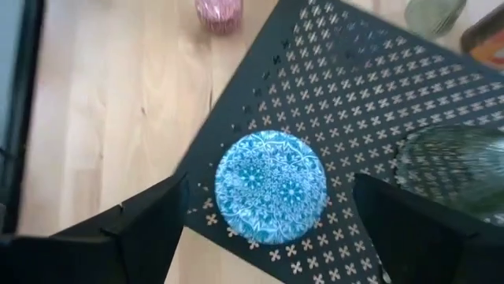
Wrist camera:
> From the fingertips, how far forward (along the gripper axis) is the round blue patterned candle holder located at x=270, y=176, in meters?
0.030 meters.
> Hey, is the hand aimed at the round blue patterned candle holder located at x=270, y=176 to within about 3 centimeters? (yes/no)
Yes.
